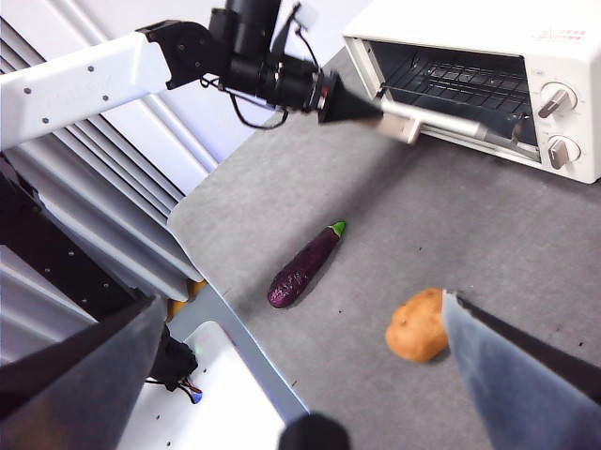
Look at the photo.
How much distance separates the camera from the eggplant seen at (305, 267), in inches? Roughly 25 inches.
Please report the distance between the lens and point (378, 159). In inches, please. Roughly 29 inches.
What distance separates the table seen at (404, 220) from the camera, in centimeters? Roughly 62 centimeters.
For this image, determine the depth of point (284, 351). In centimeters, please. Roughly 59 centimeters.
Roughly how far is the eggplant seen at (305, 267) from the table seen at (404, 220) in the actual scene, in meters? Roughly 0.16 meters.
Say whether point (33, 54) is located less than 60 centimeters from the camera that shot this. No.
